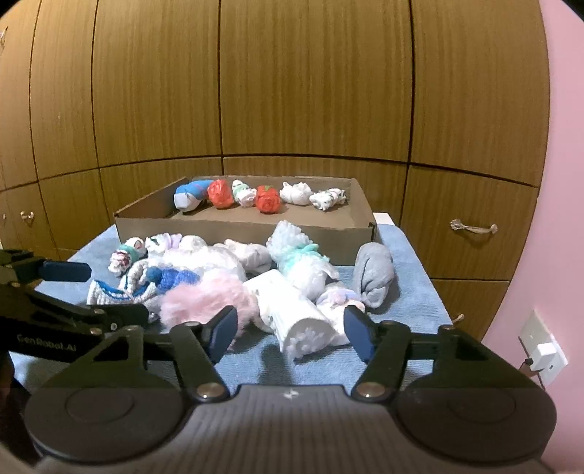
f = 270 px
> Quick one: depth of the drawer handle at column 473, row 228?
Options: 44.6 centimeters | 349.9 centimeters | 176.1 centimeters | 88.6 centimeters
44.6 centimeters
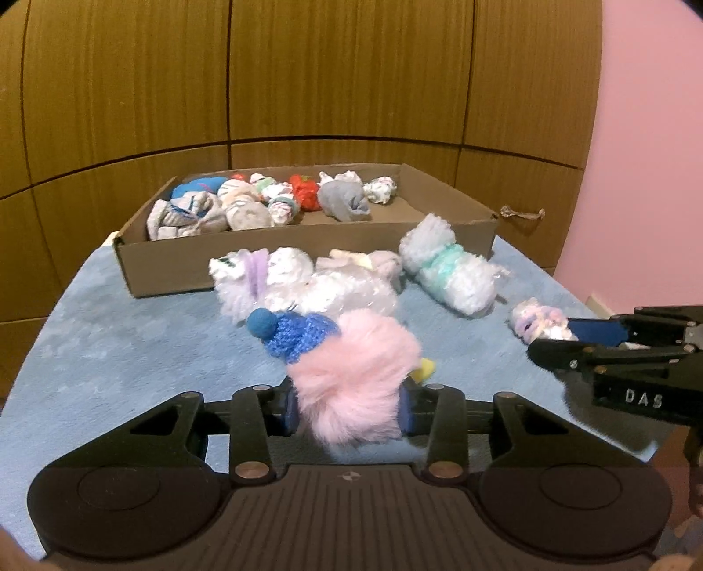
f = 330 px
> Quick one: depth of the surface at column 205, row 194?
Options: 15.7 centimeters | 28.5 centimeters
28.5 centimeters
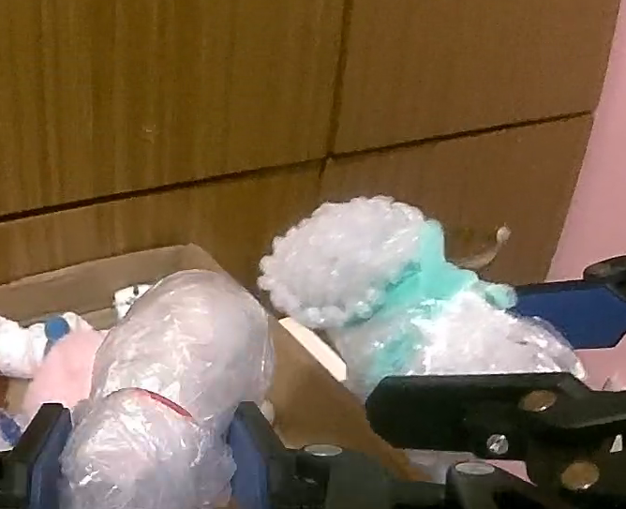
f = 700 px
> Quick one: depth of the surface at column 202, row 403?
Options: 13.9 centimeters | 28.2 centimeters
13.9 centimeters
